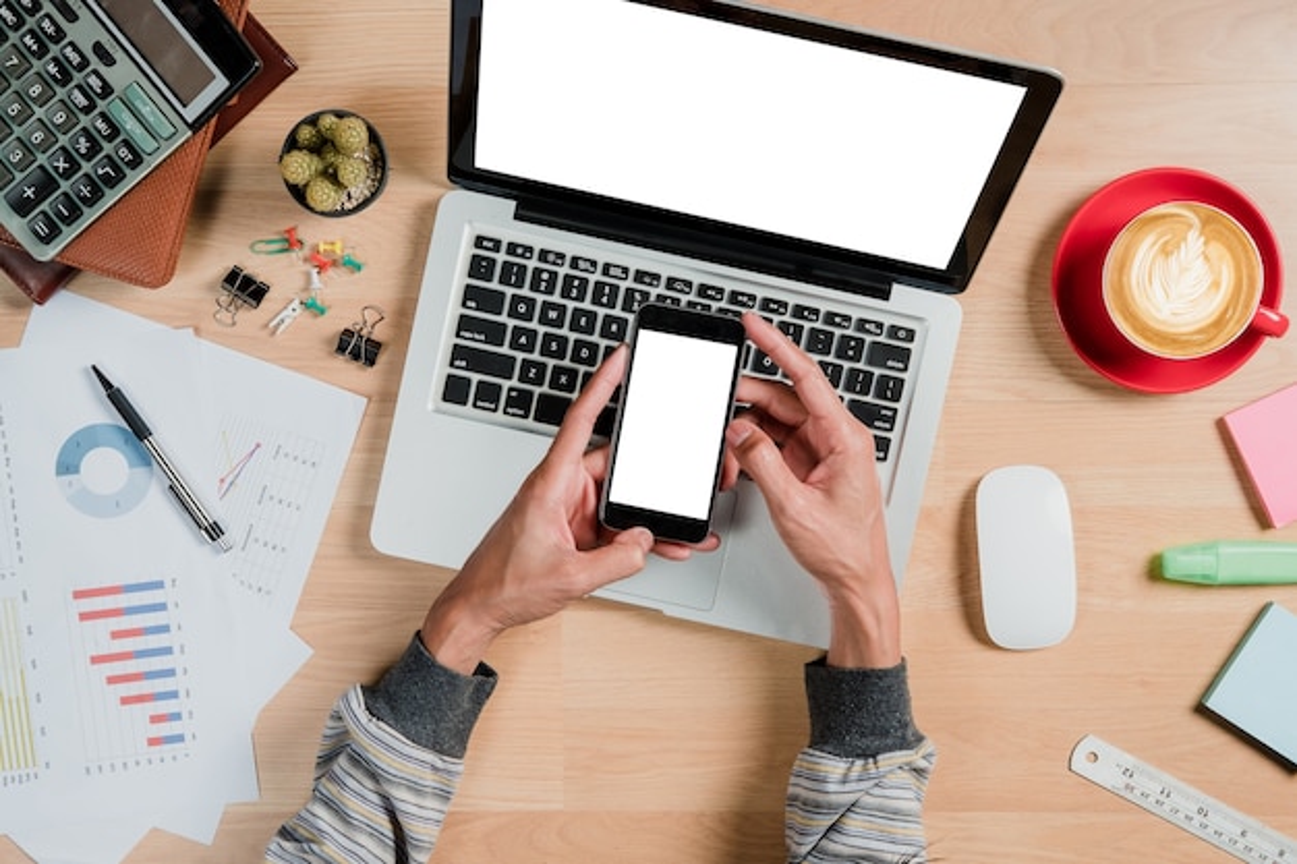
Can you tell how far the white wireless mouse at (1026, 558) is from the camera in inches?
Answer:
36 inches
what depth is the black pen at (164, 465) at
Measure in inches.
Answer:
36 inches
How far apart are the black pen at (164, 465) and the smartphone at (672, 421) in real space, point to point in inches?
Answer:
12 inches
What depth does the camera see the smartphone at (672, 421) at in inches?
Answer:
34 inches
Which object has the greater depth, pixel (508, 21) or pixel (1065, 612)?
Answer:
Pixel (1065, 612)
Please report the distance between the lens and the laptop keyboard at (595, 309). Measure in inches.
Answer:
35 inches
